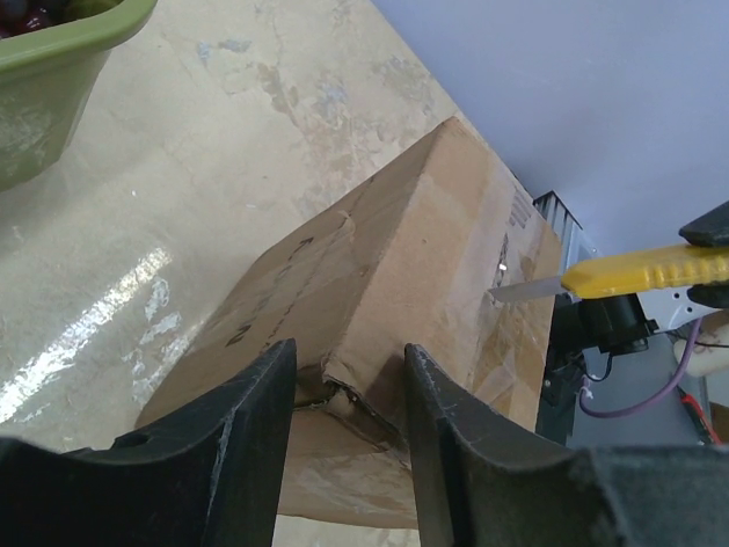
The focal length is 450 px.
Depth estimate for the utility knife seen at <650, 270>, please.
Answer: 14.0 centimetres.
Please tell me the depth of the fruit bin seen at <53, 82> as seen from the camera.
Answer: 19.8 centimetres.
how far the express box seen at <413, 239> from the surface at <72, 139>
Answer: 28.6 centimetres.
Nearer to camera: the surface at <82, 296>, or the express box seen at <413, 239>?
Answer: The express box seen at <413, 239>.
